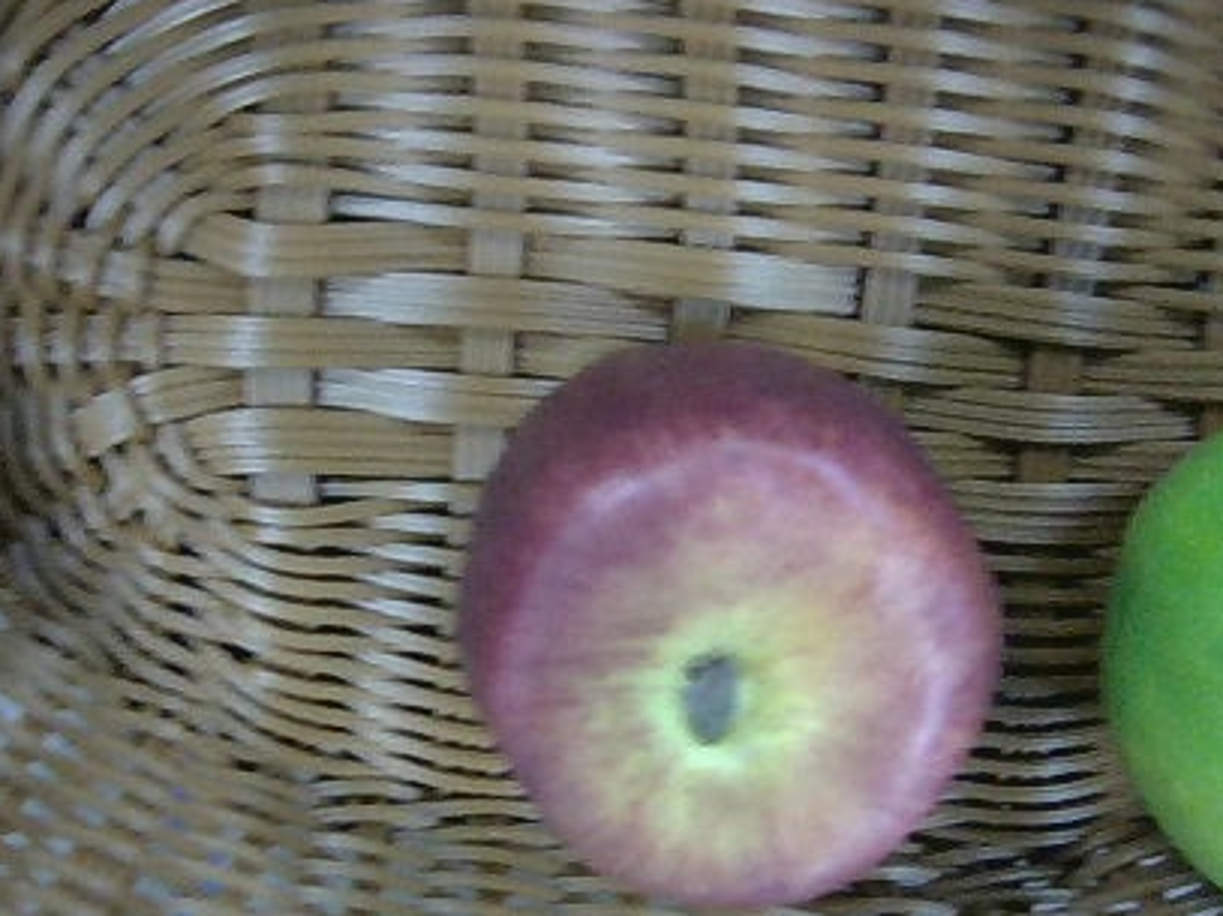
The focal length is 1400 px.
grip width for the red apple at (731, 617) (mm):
66
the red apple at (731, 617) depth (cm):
17.4
